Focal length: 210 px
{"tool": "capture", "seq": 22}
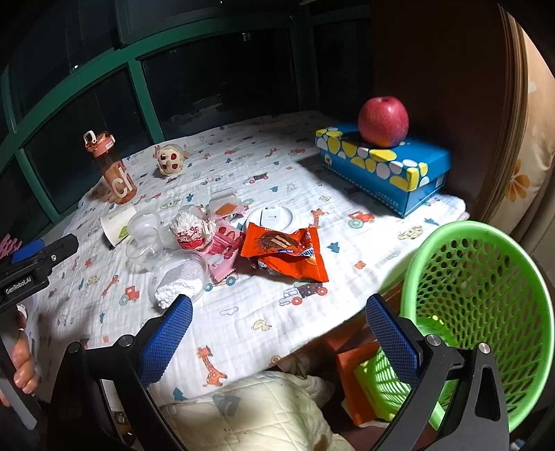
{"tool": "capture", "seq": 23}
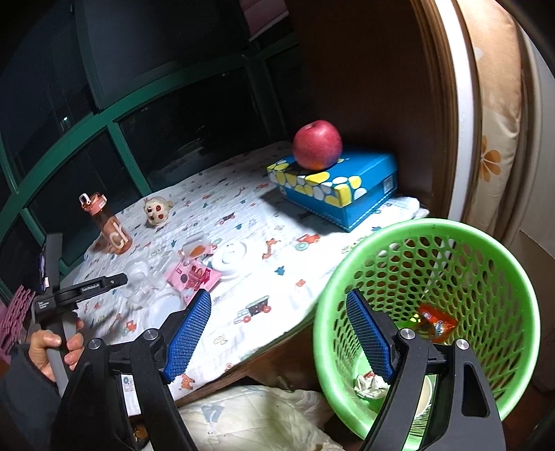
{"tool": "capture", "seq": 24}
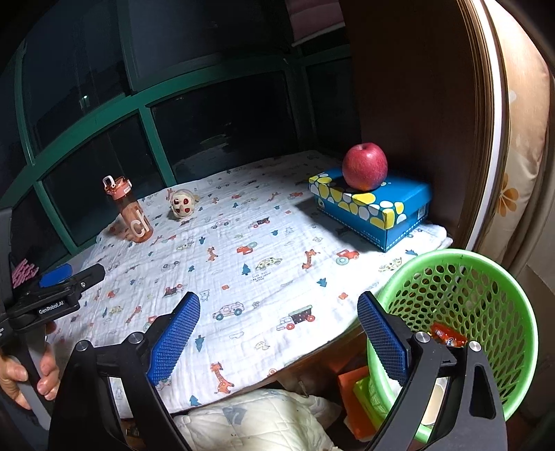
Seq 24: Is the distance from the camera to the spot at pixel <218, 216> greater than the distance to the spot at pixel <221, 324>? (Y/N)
Y.
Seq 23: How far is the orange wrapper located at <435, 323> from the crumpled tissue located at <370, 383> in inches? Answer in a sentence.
The direct distance between the orange wrapper located at <435, 323> and the crumpled tissue located at <370, 383> works out to 5.7 in.
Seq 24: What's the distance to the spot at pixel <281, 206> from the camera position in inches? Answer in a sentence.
The distance between the camera and the spot at pixel <281, 206> comes out to 22.0 in.
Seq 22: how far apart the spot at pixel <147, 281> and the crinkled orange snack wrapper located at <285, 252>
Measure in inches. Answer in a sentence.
Measured in 3D, the distance from the spot at pixel <147, 281> to the crinkled orange snack wrapper located at <285, 252> is 8.7 in.
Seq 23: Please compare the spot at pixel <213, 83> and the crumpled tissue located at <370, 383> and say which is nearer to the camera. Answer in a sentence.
Between the crumpled tissue located at <370, 383> and the spot at pixel <213, 83>, the nearer to the camera turns out to be the crumpled tissue located at <370, 383>.
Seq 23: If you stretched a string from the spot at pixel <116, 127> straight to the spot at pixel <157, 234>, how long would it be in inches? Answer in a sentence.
From the spot at pixel <116, 127> to the spot at pixel <157, 234> it is 18.6 in.
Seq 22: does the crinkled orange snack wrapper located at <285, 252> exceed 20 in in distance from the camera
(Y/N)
N.
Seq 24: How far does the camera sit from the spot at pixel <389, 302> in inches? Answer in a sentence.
The camera sees the spot at pixel <389, 302> at a depth of 8.7 in.
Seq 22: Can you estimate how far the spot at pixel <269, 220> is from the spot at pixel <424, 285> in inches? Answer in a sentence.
Measured in 3D, the distance from the spot at pixel <424, 285> to the spot at pixel <269, 220> is 10.0 in.
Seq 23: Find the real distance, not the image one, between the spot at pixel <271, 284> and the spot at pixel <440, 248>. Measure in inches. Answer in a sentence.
A string stretched from the spot at pixel <271, 284> to the spot at pixel <440, 248> would measure 9.8 in.
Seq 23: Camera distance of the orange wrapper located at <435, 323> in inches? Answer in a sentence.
The range from the camera to the orange wrapper located at <435, 323> is 10.3 in.
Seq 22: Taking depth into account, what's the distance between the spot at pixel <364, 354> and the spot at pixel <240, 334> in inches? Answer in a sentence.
The actual distance between the spot at pixel <364, 354> and the spot at pixel <240, 334> is close to 13.2 in.
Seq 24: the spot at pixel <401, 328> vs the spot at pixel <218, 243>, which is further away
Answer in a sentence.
Out of the spot at pixel <401, 328> and the spot at pixel <218, 243>, the one further from the camera is the spot at pixel <218, 243>.
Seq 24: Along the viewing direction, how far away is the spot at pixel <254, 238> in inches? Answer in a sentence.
From where the picture was taken, the spot at pixel <254, 238> is about 18.5 in away.
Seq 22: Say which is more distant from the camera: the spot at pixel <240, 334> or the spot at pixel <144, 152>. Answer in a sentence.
Comparing the spot at pixel <240, 334> with the spot at pixel <144, 152>, the object at greater depth is the spot at pixel <144, 152>.
